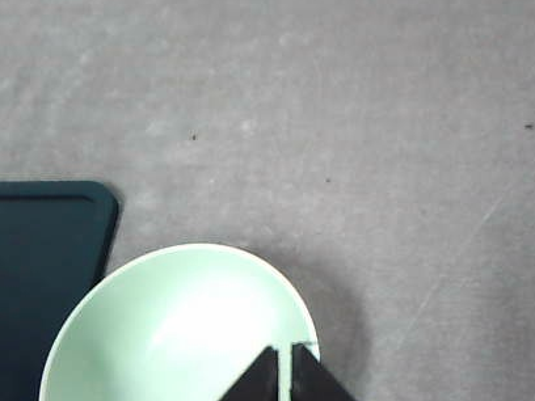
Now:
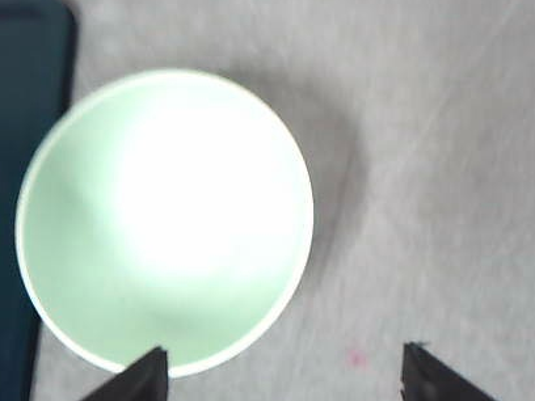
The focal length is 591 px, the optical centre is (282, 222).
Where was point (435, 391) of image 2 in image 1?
on the gripper
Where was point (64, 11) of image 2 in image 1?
[110, 198]
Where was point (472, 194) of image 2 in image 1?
[468, 369]
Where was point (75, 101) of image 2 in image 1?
[110, 272]
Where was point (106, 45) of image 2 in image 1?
[142, 226]
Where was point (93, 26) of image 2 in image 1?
[133, 213]
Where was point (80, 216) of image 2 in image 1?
[98, 376]
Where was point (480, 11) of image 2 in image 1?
[465, 210]
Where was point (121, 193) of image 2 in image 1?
[139, 356]
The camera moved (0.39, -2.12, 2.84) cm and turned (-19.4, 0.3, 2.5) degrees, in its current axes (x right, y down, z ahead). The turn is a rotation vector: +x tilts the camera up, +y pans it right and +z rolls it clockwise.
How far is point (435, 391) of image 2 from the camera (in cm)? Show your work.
Match in image 1: it moves with the camera, so can't triangulate
Depth by eye ≈ 10.3 cm
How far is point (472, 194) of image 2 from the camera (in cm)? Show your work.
Match in image 1: (468, 369)
Lens distortion: small
Without the rotation = (468, 369) rotated by (19.4, -0.3, -2.5) degrees = (462, 158)
Disparity in y = 158 − 194 = -36 px
Pixels from centre = 158 − 222 = -64 px
Depth = (focal length × move down − pixels from centre × move ahead) ÷ disparity = (591 × (-2.12) − (-64) × 2.84) ÷ (-36) = (-1252.92 − (-181.76)) ÷ (-36) = -1071.16 ÷ (-36) = 29.8 cm
